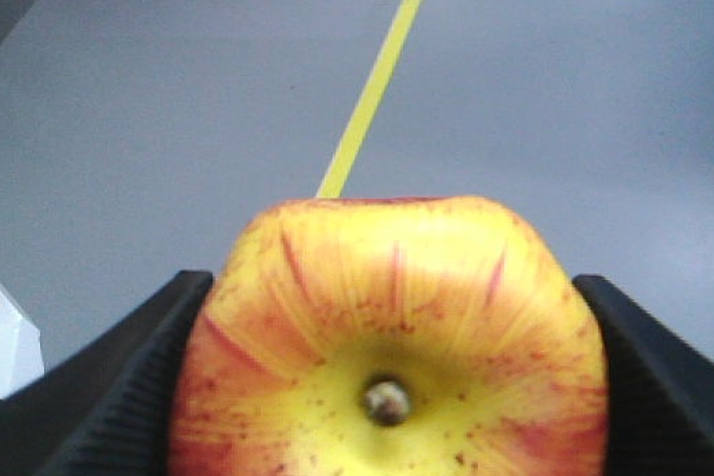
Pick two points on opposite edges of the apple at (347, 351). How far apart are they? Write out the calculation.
Physical size ≈ 6.1 cm
Edges: (187, 351), (602, 351)
Size in the image = 602 − 187 = 415 px
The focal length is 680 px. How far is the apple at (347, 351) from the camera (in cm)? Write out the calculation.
Depth = focal length × physical size ÷ size in the image = 680 × 6.1 ÷ 415 = 10.0 cm
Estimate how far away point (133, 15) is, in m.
2.39
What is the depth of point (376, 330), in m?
0.10
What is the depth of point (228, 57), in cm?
208.1
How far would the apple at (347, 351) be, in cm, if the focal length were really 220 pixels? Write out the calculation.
Depth = focal length × physical size ÷ size in the image = 220 × 6.1 ÷ 415 = 3.2 cm
